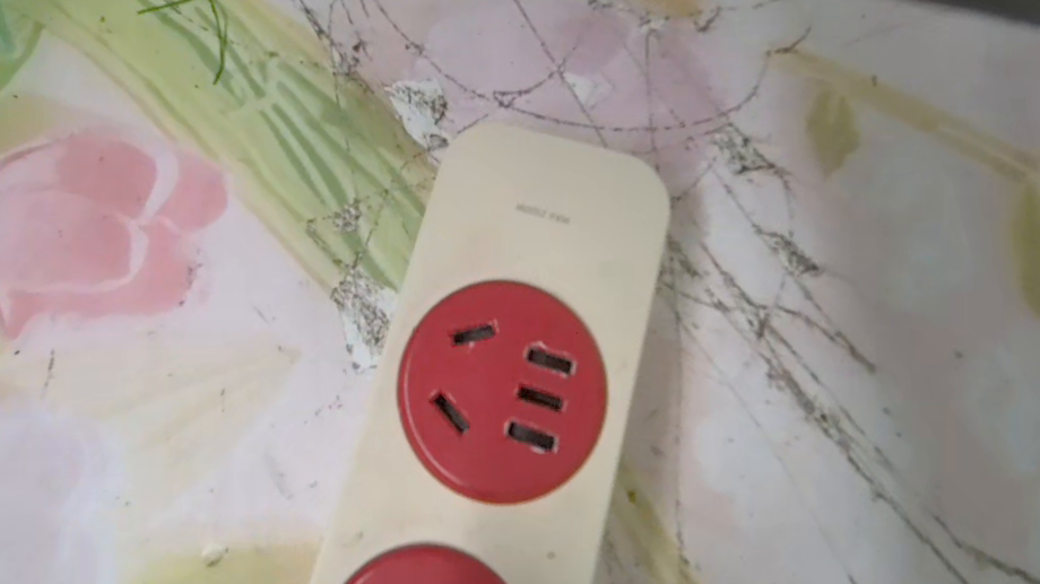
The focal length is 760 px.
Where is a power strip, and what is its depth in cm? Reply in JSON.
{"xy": [468, 521], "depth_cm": 12.9}
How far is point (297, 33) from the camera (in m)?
0.200
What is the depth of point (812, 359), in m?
0.161
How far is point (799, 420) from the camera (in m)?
0.157
